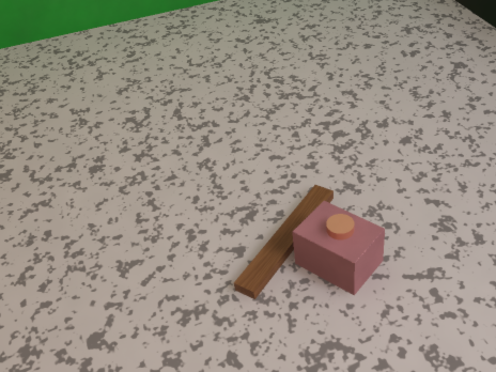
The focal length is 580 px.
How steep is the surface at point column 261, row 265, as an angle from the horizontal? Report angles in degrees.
0 degrees
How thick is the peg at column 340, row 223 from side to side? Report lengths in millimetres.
26mm
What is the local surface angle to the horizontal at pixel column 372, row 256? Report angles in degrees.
90 degrees
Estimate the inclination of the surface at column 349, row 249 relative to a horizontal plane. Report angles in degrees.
0 degrees
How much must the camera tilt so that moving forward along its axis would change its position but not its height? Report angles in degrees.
41 degrees
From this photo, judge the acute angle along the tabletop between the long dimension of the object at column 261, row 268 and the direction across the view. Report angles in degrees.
56 degrees
